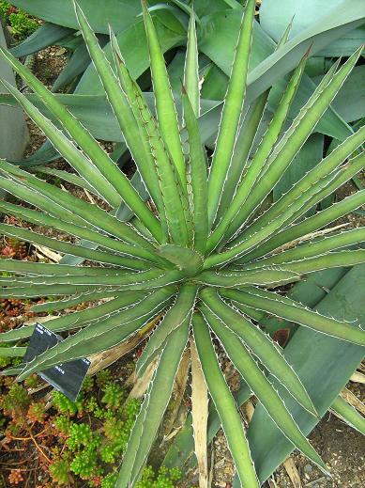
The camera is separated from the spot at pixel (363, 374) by 134.0 centimetres.
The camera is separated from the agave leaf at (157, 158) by 105.6 centimetres.
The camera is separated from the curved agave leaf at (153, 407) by 109.8 centimetres.
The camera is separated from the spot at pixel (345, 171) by 120.1 centimetres.
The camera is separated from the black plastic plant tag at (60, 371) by 125.6 centimetres.
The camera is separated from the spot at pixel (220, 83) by 155.7 centimetres.
